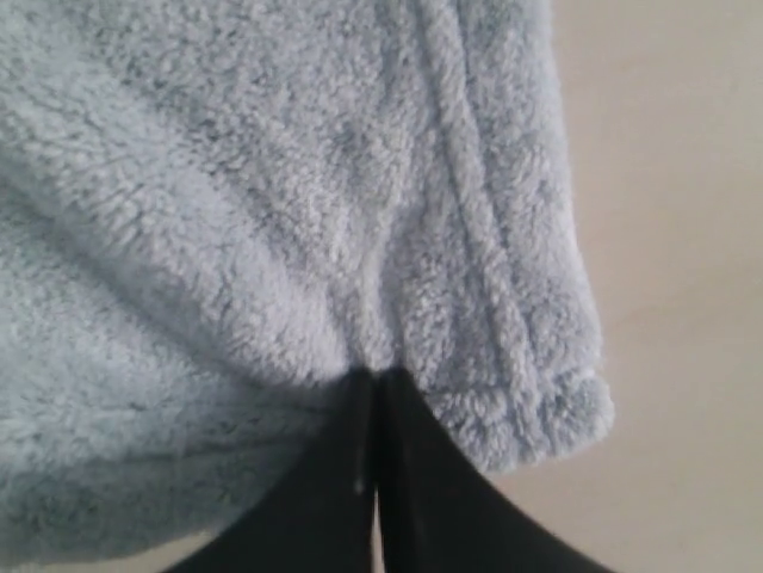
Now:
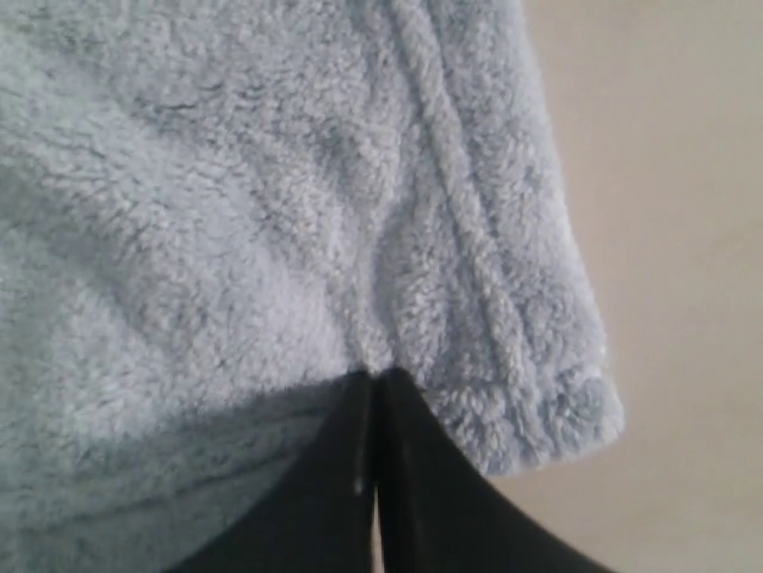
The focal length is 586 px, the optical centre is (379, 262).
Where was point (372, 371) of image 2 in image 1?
moved
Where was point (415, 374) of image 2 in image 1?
moved
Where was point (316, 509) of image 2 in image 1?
on the gripper
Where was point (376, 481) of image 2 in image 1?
on the gripper
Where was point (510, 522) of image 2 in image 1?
on the gripper
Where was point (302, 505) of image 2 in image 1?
on the gripper
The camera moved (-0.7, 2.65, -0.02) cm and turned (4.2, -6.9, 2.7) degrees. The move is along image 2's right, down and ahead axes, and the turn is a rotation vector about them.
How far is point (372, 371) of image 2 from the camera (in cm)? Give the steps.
Match in image 1: it moved, so can't triangulate
Depth by eye ≈ 11.2 cm
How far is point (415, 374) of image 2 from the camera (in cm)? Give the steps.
Match in image 1: it moved, so can't triangulate
Depth by eye ≈ 11.2 cm
